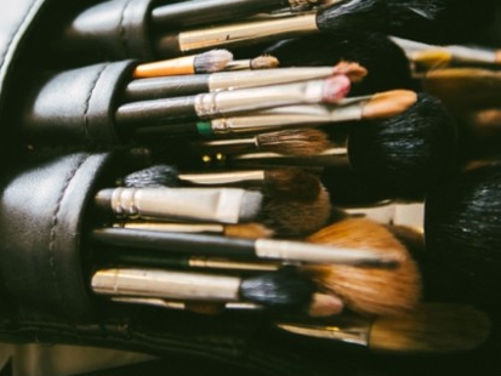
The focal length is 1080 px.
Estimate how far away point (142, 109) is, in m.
0.364
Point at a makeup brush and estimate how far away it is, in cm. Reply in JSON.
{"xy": [374, 9], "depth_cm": 34.9}
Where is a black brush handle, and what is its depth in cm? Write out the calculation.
Position in the image: (176, 241)
Edge pixels: (91, 234), (254, 249)
Apparent size = sqrt((254 - 91)**2 + (249 - 234)**2) = 164 px
True size ~ 5.1 cm
Distance = focal length * true size / apparent size = 1080 * 5.1 / 164 = 33.6 cm
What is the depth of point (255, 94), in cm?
34.9
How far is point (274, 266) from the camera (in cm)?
33.8
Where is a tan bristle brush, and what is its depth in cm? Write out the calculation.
Position in the image: (408, 330)
Edge pixels: (277, 325), (490, 328)
Apparent size = sqrt((490 - 277)**2 + (328 - 325)**2) = 213 px
True size ~ 6.9 cm
Distance = focal length * true size / apparent size = 1080 * 6.9 / 213 = 35.0 cm
